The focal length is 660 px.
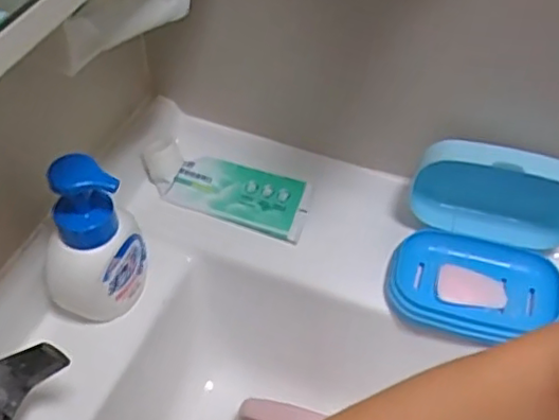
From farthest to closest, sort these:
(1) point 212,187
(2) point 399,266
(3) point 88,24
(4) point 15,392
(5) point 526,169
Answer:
1. (1) point 212,187
2. (2) point 399,266
3. (5) point 526,169
4. (4) point 15,392
5. (3) point 88,24

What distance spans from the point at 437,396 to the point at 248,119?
44.8 cm

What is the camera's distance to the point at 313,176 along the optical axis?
64.3 cm

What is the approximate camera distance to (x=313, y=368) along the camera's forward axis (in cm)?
63.9

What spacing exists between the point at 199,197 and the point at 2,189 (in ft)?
0.58

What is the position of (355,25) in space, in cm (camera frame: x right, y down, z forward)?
(6.5, -15.7, 55.9)

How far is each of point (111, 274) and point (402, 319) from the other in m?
0.25

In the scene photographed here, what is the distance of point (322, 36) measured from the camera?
58.6 centimetres

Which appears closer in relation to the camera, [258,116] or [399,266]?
[399,266]

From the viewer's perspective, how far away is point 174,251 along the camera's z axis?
24.96 inches

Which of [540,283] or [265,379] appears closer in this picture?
[540,283]

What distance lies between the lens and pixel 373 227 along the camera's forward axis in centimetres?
63.7

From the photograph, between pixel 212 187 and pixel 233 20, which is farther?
pixel 212 187

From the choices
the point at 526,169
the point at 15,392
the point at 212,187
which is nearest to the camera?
the point at 15,392

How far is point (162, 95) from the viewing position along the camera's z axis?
2.301 feet

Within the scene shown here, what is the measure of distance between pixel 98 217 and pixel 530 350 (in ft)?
1.10

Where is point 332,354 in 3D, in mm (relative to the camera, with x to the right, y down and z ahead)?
(51, 139, 630)

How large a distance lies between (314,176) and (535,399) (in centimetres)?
36.6

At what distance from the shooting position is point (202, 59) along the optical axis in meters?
0.65

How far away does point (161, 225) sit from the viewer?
25.22 inches

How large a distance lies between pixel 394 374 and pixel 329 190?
0.19m

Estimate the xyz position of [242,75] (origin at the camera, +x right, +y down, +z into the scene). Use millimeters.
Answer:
(-37, -136, 666)

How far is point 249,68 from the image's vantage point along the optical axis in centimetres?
65.4
